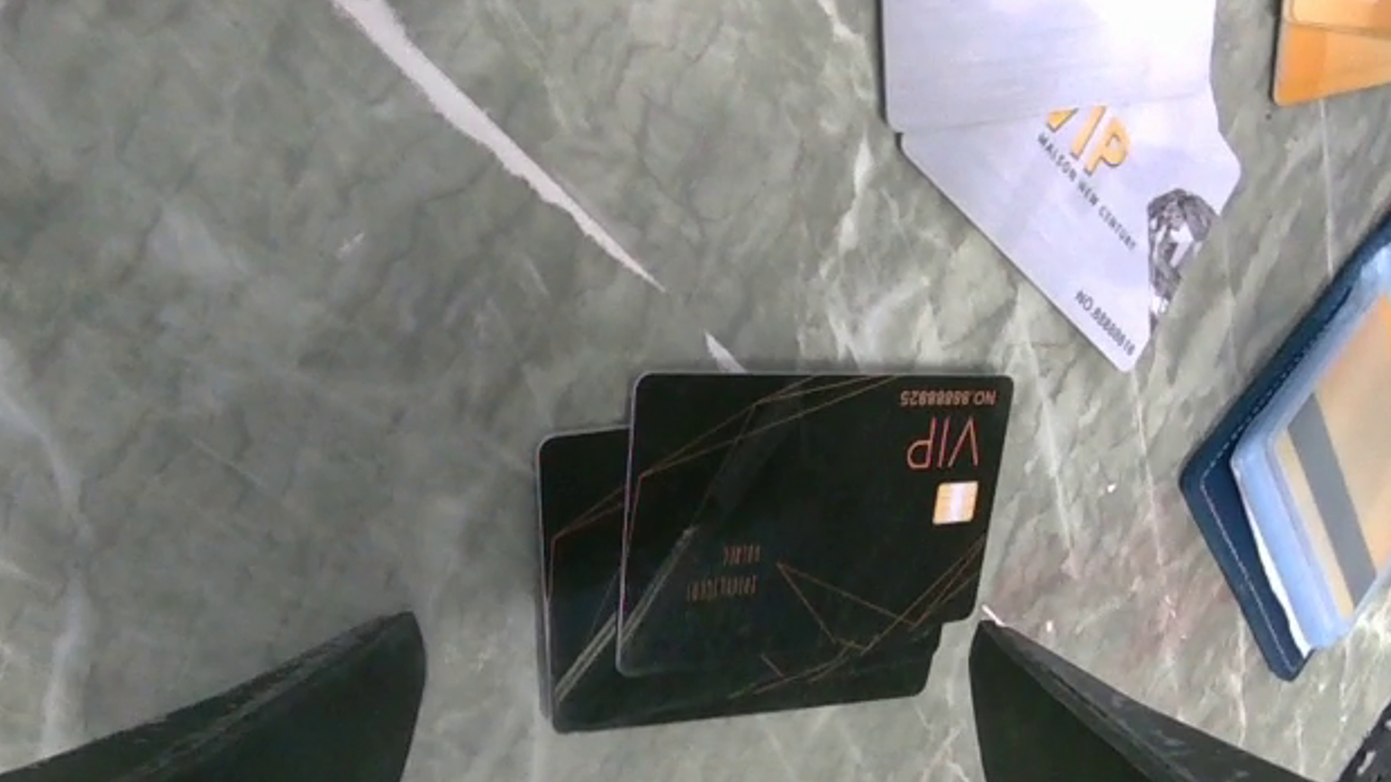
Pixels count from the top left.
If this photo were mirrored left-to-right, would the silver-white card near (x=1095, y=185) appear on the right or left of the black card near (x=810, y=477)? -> left
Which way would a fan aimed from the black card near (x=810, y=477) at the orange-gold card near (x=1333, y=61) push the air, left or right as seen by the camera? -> right
